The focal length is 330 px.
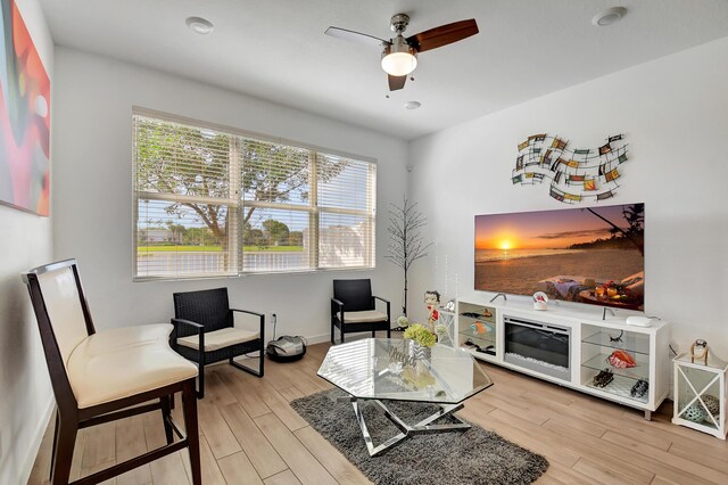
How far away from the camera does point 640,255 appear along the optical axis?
9.00ft

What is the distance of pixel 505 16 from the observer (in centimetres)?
223

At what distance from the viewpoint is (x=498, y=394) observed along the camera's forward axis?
2.78 m

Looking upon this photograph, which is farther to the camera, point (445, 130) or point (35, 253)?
point (445, 130)

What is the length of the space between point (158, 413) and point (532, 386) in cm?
304

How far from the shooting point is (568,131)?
3236 mm

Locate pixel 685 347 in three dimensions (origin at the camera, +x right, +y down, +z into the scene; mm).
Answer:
(2471, 809, 2566)

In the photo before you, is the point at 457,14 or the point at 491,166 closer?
the point at 457,14

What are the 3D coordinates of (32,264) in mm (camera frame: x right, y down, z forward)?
(-1941, 130, 1954)

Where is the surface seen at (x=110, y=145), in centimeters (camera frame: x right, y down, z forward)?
(-213, -82, 281)

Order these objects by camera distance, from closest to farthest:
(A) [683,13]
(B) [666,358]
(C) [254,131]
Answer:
(A) [683,13], (B) [666,358], (C) [254,131]

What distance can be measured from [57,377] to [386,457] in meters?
1.63

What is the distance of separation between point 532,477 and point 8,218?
113 inches

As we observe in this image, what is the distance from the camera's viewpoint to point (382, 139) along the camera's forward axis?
4.70 m

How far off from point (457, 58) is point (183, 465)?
3.39 metres

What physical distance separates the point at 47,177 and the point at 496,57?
3.39 metres

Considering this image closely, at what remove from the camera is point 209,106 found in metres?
3.27

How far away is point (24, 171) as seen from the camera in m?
1.67

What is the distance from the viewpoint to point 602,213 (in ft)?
9.63

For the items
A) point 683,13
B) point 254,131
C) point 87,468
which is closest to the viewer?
point 87,468

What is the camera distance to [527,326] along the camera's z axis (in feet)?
10.1

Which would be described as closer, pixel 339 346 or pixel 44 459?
pixel 44 459

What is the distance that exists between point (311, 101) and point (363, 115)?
2.26 feet
